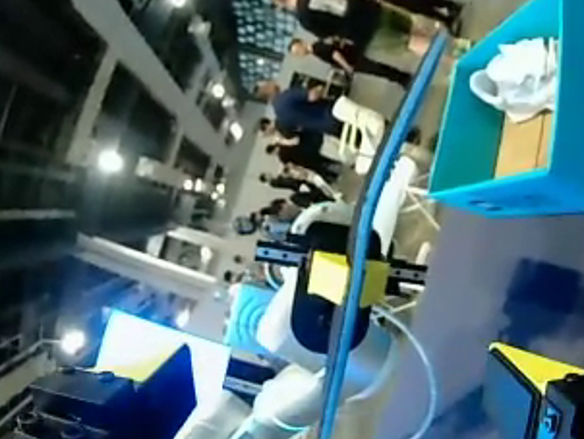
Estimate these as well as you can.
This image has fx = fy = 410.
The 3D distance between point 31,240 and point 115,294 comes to 1.80 m.
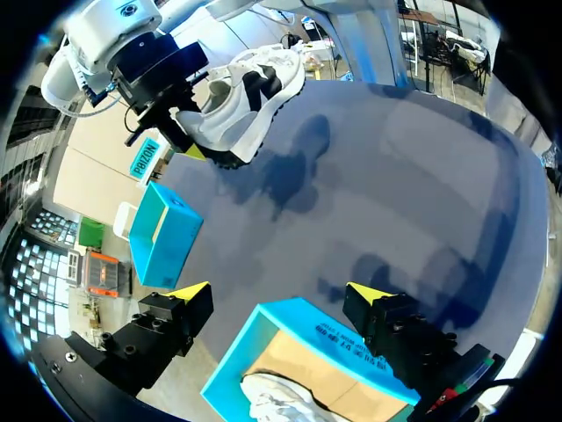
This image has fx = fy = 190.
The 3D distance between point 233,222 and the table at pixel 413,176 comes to 0.47 m.
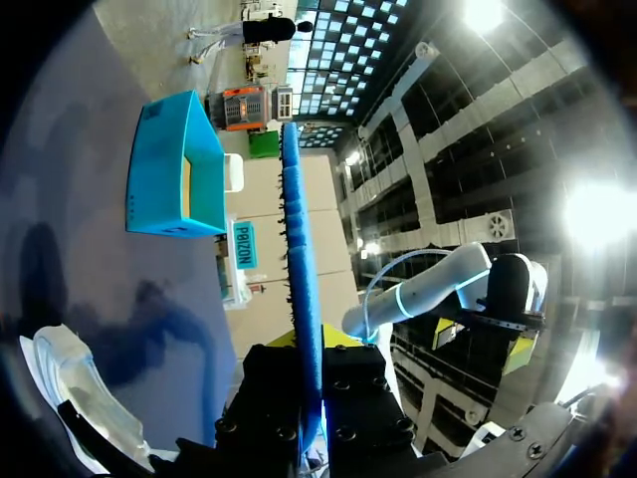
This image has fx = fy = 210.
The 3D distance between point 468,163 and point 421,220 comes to 1.98 m.
